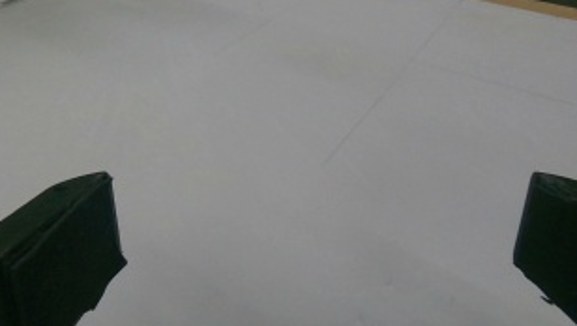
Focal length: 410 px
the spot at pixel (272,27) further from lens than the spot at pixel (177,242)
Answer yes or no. yes
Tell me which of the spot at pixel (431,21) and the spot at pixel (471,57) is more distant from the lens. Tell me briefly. The spot at pixel (431,21) is further.
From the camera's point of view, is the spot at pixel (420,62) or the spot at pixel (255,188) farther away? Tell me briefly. The spot at pixel (420,62) lies farther out.
